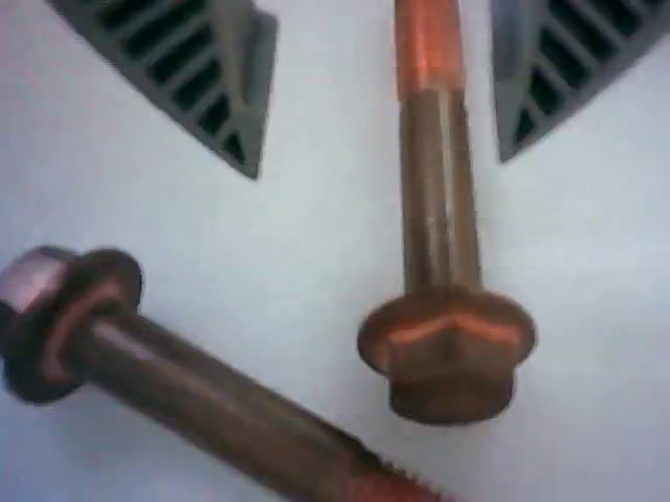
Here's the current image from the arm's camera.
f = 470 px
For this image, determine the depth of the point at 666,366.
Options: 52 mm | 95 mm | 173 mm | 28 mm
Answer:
173 mm
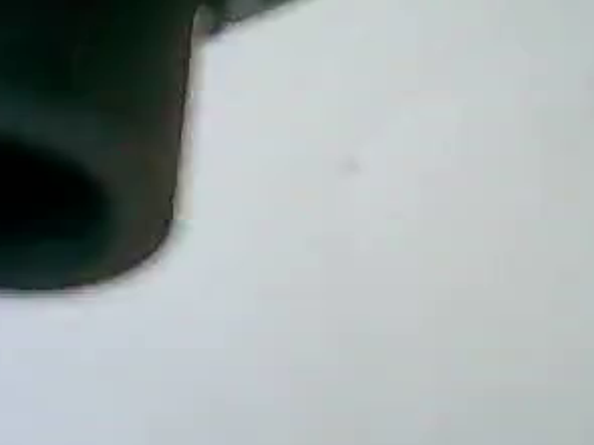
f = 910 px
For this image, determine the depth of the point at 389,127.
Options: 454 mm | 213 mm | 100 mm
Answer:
213 mm
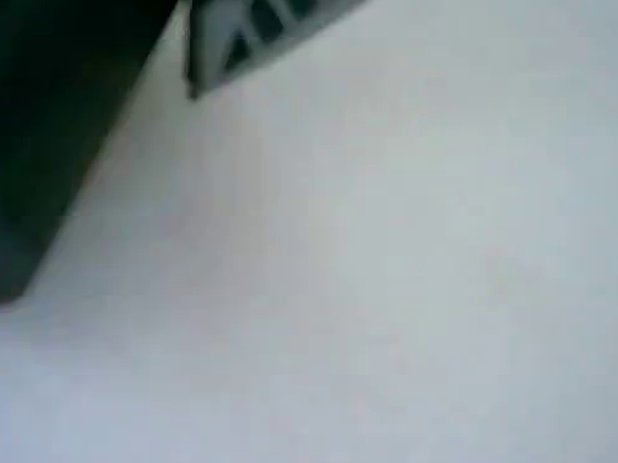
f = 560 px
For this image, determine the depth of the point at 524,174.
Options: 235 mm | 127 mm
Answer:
127 mm
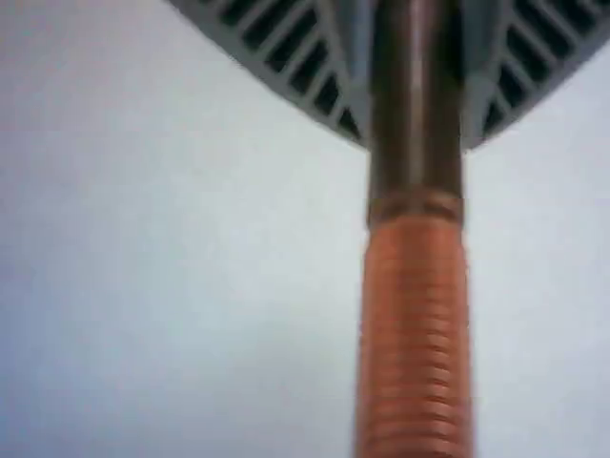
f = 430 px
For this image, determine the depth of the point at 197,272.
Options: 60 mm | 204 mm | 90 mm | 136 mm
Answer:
204 mm
